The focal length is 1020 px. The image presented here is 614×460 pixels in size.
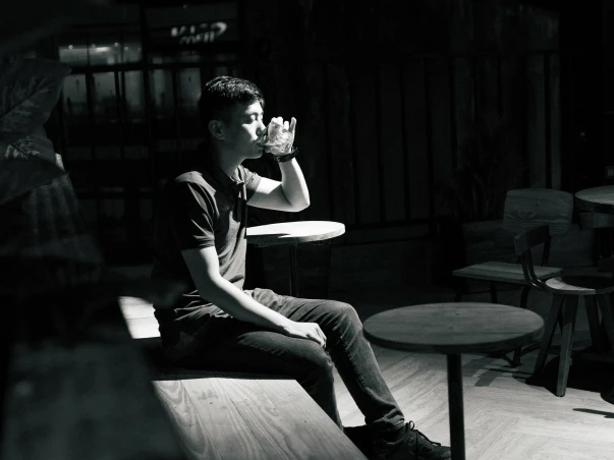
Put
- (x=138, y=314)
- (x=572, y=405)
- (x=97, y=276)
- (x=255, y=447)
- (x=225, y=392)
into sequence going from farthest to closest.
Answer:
(x=572, y=405)
(x=138, y=314)
(x=225, y=392)
(x=255, y=447)
(x=97, y=276)

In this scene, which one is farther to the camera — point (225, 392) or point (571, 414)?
point (571, 414)

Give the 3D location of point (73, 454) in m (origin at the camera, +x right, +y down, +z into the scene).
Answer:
(-0.12, 0.11, 0.52)

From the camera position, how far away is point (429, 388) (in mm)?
4380

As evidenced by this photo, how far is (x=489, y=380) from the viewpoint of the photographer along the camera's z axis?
444cm

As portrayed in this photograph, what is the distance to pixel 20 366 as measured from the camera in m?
0.54

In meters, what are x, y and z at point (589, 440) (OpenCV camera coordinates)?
(1.02, 0.76, 3.66)

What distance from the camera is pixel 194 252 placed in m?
2.99

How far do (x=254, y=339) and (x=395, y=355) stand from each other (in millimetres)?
2068

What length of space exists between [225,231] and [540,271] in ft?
6.70

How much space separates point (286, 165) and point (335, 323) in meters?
0.65

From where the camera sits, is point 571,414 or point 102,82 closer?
point 571,414

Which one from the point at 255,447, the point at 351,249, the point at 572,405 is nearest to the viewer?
the point at 255,447

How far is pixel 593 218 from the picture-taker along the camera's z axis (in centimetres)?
488

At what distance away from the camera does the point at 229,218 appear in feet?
10.5

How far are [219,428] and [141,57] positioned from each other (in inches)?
245

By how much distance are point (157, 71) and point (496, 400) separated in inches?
166

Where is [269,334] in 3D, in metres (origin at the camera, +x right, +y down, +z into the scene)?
(-0.11, 0.31, 3.01)

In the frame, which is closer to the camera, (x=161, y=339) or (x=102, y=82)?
(x=161, y=339)

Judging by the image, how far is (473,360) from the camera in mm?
4737

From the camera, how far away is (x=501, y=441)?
3.68 m

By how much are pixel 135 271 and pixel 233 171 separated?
2725mm

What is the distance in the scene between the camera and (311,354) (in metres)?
2.98
